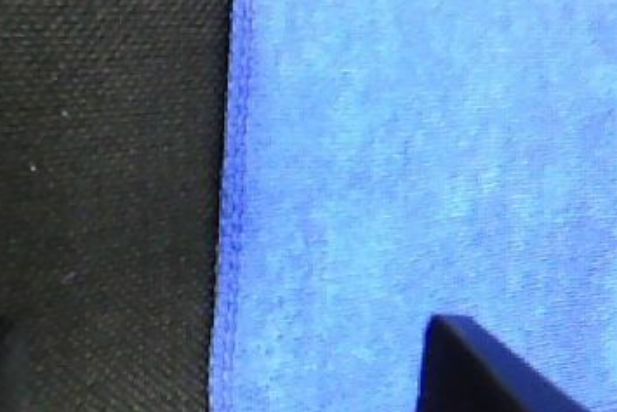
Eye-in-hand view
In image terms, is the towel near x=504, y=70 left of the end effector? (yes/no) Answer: no
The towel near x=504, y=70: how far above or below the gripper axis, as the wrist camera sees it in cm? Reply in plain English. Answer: Seen from the wrist camera, the towel near x=504, y=70 sits off the gripper axis vertically, at 1.5 centimetres up.
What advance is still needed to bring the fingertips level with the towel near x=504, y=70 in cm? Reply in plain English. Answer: The remaining forward travel before the fingers are even with the towel near x=504, y=70 is 10.7 centimetres.
